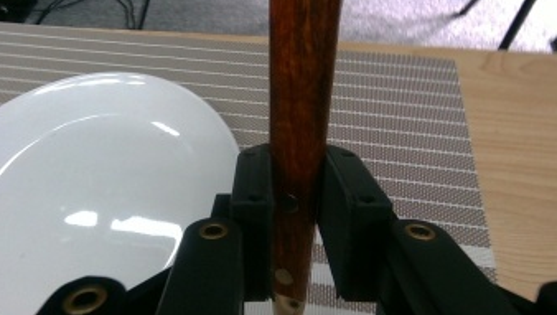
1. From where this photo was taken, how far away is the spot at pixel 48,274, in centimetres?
About 19.5 cm.
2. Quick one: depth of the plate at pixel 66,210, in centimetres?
About 21.5 cm.
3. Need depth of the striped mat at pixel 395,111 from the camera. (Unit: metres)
About 0.261 m.
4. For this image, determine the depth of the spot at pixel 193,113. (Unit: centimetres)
About 24.1 cm.
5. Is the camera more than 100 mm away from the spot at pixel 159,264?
Yes.
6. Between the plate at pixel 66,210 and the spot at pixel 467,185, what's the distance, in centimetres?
About 25.2 cm.
